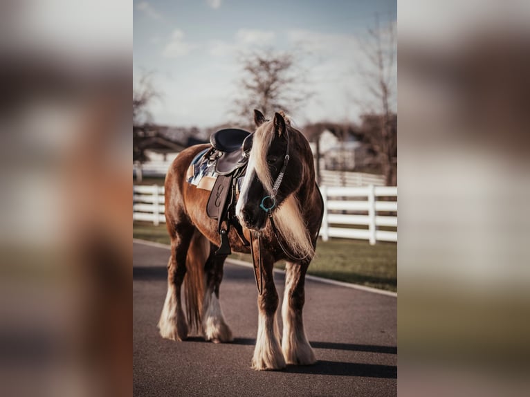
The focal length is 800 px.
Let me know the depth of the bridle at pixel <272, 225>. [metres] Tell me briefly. Somewhere near 5.2 m.
